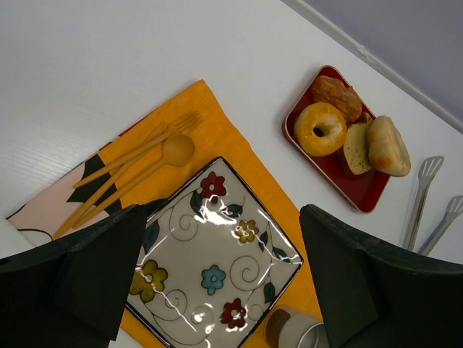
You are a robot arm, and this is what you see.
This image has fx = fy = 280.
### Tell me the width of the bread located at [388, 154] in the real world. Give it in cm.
About 5.8cm

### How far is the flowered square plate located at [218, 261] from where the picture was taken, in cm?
About 38.2cm

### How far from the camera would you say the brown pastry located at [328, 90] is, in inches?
About 18.3in

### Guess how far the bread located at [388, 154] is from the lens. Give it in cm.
About 44.9cm

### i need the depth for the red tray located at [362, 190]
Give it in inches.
About 20.1in

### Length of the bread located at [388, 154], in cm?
About 10.1cm

